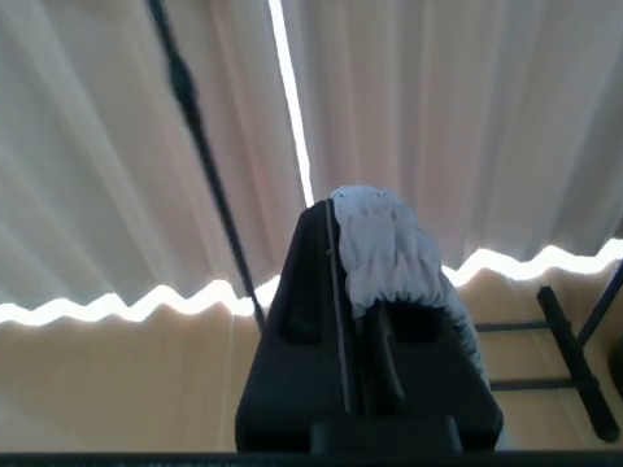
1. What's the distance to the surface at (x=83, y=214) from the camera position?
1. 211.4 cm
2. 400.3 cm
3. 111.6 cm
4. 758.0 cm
3.
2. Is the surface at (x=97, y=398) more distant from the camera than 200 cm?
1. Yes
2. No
2.
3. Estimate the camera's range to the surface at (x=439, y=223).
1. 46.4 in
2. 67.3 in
1.
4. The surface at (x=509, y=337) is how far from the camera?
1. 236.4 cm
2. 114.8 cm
2.
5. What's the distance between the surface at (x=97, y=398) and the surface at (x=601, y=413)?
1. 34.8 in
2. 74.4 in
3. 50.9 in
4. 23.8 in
3.
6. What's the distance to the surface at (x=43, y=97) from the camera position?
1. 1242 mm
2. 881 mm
2.
